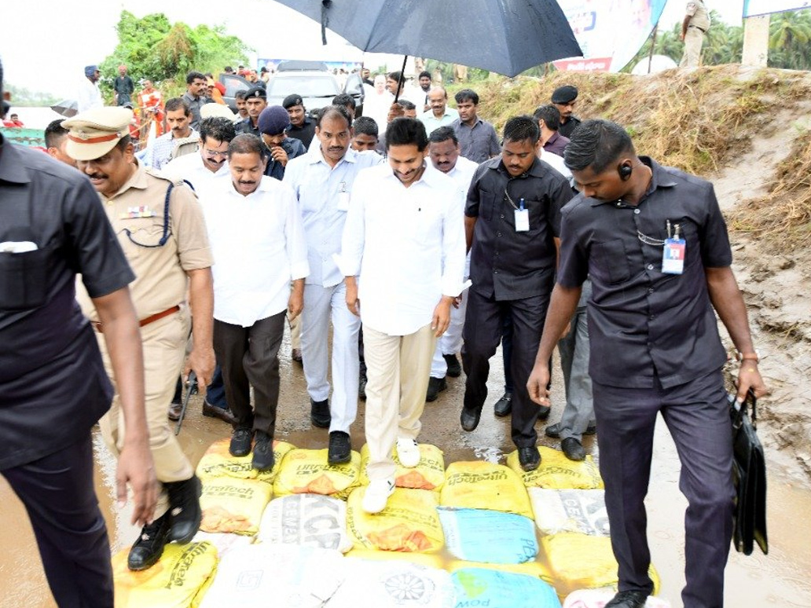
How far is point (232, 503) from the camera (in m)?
3.492
